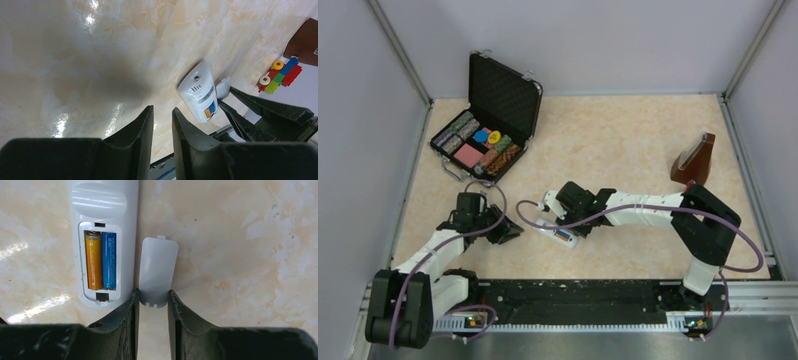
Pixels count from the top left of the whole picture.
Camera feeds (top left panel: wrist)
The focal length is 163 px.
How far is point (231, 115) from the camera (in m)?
0.265
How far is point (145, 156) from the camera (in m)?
0.108
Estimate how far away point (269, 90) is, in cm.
48.6
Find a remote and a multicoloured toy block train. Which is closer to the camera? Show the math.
Remote: at (199, 92), depth ≈ 18.4 cm
Multicoloured toy block train: at (279, 75), depth ≈ 48.7 cm
Compare the depths: 18.4 < 48.7
Closer: remote
